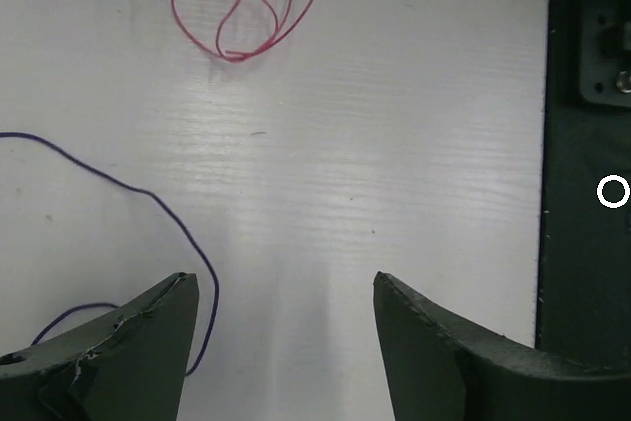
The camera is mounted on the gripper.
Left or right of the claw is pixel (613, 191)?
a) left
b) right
b
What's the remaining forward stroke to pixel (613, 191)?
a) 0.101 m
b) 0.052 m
a
